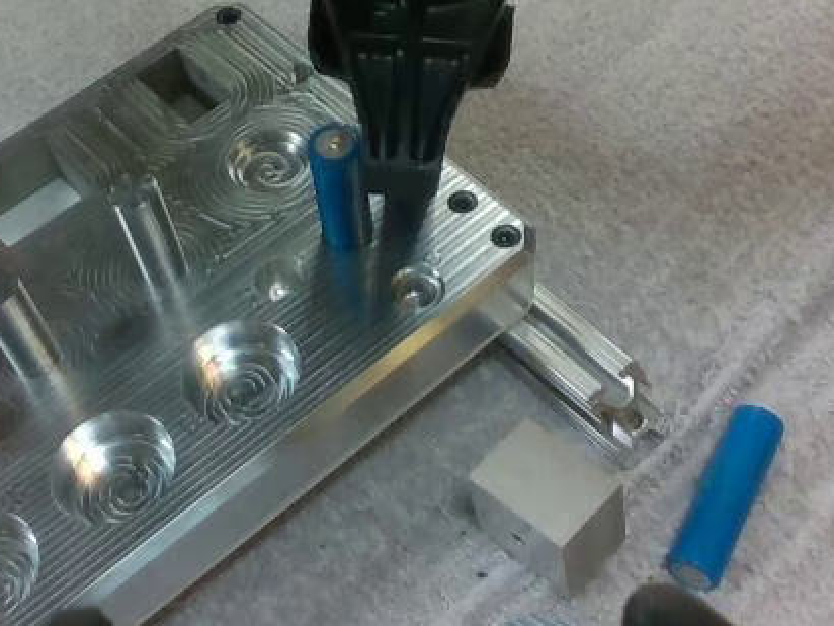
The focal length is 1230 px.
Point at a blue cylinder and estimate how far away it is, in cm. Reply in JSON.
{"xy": [731, 479], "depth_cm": 41.2}
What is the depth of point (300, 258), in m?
0.43
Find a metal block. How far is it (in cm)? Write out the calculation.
Location: (547, 503)
Edge pixels: (488, 456), (610, 553)
Size in the image = √((610 − 488)² + (553 − 456)²) = 156 px
True size ≈ 5.2 cm
Depth = focal length × true size / size in the image = 1230 × 5.2 / 156 = 41.0 cm
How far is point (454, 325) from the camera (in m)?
0.42
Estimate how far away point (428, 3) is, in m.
0.31
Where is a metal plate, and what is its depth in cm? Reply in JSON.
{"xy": [106, 387], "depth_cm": 41.4}
